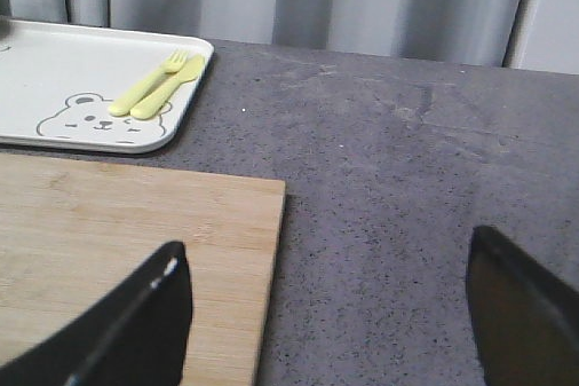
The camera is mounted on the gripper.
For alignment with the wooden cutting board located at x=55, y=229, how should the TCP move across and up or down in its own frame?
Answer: left: 18.7 cm / down: 13.4 cm
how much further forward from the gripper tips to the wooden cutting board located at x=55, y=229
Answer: 23.8 cm
